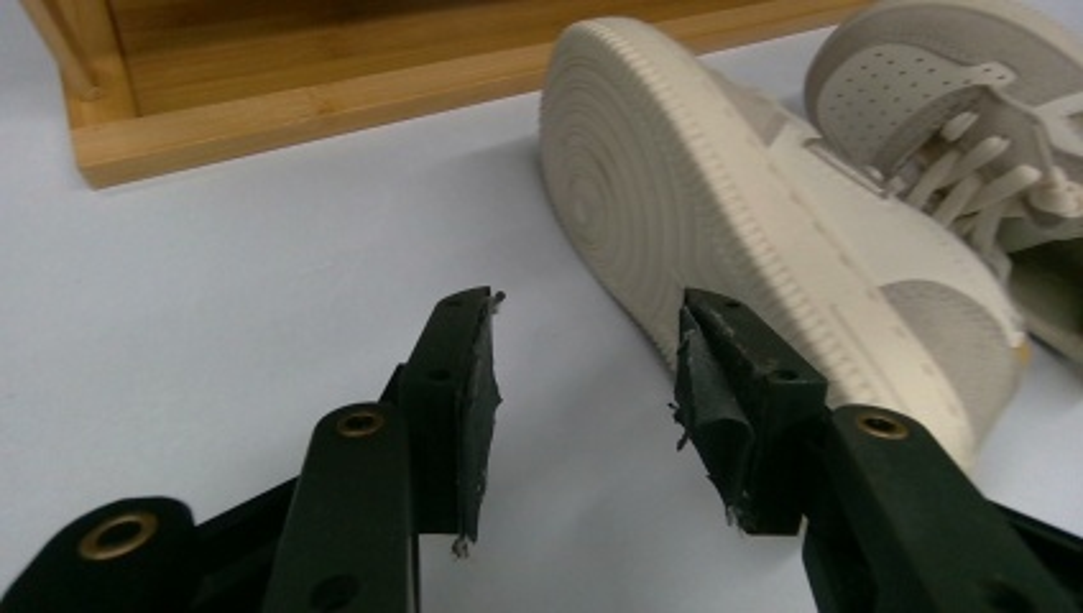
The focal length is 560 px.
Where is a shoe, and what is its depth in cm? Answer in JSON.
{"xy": [706, 197], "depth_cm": 12.8}
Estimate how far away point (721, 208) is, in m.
0.126
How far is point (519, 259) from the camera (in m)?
0.191
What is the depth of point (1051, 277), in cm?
21.1
